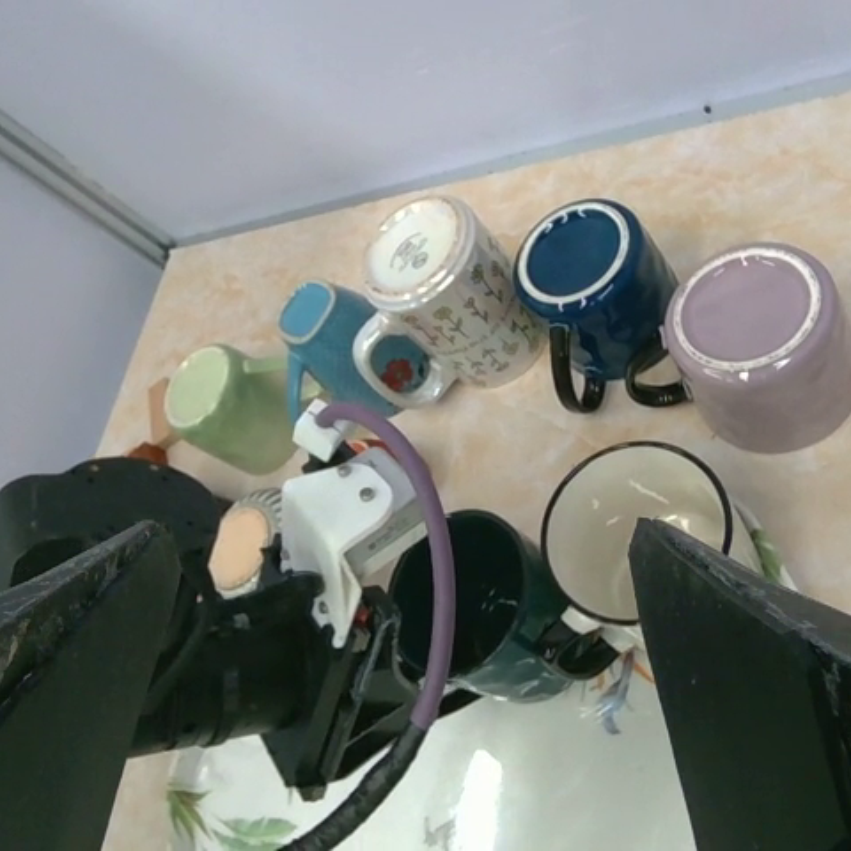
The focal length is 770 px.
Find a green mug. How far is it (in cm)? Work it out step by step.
Position in the image: (226, 390)
Opposite edges: (222, 460), (244, 354)
Size in the image = √((244 - 222)² + (460 - 354)²) = 108 px
True size ≈ 8.8 cm
Depth = focal length × true size / size in the image = 770 × 8.8 / 108 = 62.7 cm
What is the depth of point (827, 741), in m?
0.079
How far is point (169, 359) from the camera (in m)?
0.809
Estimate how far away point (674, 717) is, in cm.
12.5
